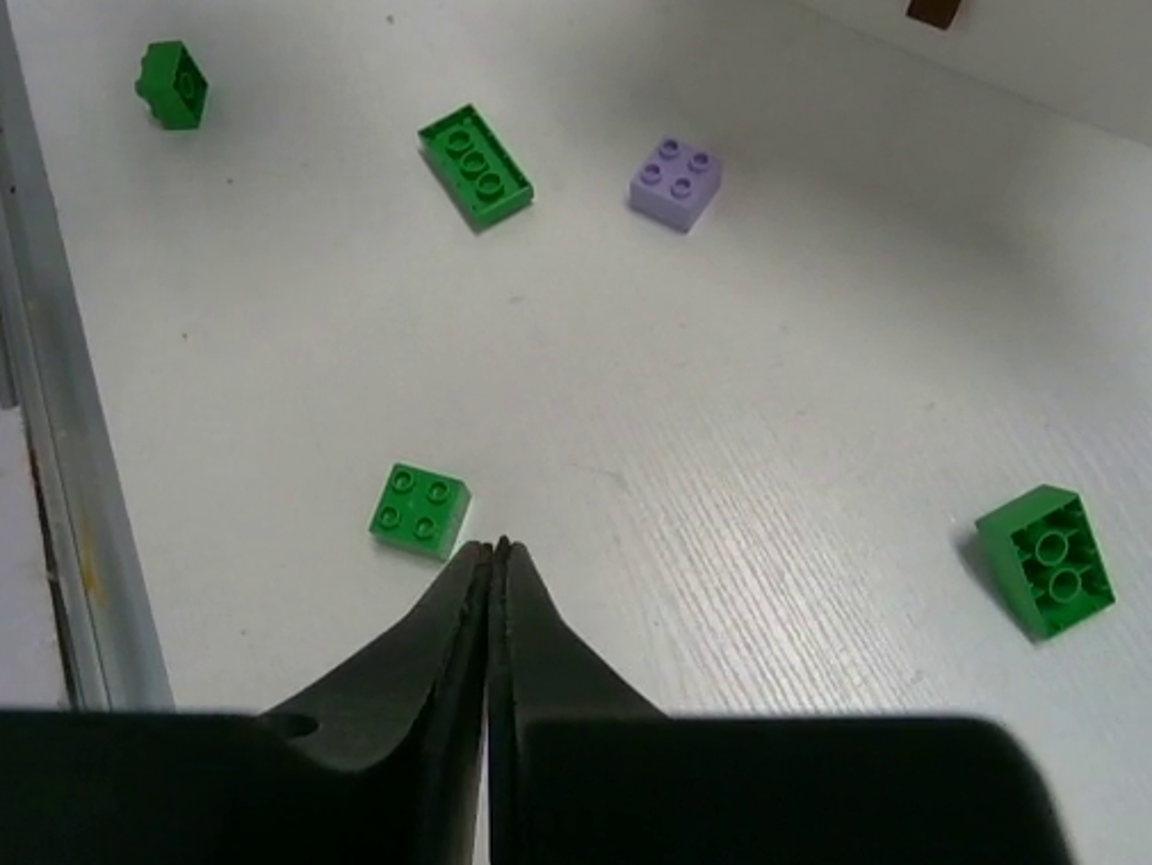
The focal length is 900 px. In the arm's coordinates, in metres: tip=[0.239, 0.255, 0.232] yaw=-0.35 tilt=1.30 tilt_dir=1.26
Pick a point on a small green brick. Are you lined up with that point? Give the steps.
Small green brick: at (1041, 546)
Where the gripper would land if lowered vertically: (576, 726)
Error right in the image ≈ 0.176 m
Error up in the image ≈ 0.061 m
Image right, in the arm's axes = (cos(yaw), sin(yaw)) = (cos(-0.35), sin(-0.35)) = (0.939, -0.343)
Image up, in the arm's axes = (-sin(yaw), cos(yaw)) = (0.343, 0.939)
Move = error right × image right + error up × image up = 0.176 × (0.939, -0.343) + 0.061 × (0.343, 0.939) = (0.186, -0.003) m
Target = tip + move = (0.239, 0.255) + (0.186, -0.003) = (0.425, 0.252) m
Distance to move = √(0.186² + (-0.003)²) = 0.186 m
Lined up (within 0.02 m)? 0.186 ≥ 0.02, so no
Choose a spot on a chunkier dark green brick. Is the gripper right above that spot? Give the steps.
Chunkier dark green brick: at (468, 154)
Where the gripper would land if lowered vertically: (576, 726)
Error right in the image ≈ -0.050 m
Error up in the image ≈ 0.270 m
Image right, in the arm's axes = (cos(yaw), sin(yaw)) = (cos(-0.35), sin(-0.35)) = (0.939, -0.343)
Image up, in the arm's axes = (-sin(yaw), cos(yaw)) = (0.343, 0.939)
Move = error right × image right + error up × image up = -0.050 × (0.939, -0.343) + 0.270 × (0.343, 0.939) = (0.046, 0.271) m
Target = tip + move = (0.239, 0.255) + (0.046, 0.271) = (0.285, 0.526) m
Distance to move = √(0.046² + 0.271²) = 0.275 m
Lined up (within 0.02 m)? 0.275 ≥ 0.02, so no
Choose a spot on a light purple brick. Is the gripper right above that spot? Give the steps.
Light purple brick: at (676, 181)
Where the gripper would land if lowered vertically: (576, 726)
Error right in the image ≈ 0.049 m
Error up in the image ≈ 0.235 m
Image right, in the arm's axes = (cos(yaw), sin(yaw)) = (cos(-0.35), sin(-0.35)) = (0.939, -0.343)
Image up, in the arm's axes = (-sin(yaw), cos(yaw)) = (0.343, 0.939)
Move = error right × image right + error up × image up = 0.049 × (0.939, -0.343) + 0.235 × (0.343, 0.939) = (0.127, 0.204) m
Target = tip + move = (0.239, 0.255) + (0.127, 0.204) = (0.366, 0.459) m
Distance to move = √(0.127² + 0.204²) = 0.240 m
Lined up (within 0.02 m)? 0.240 ≥ 0.02, so no
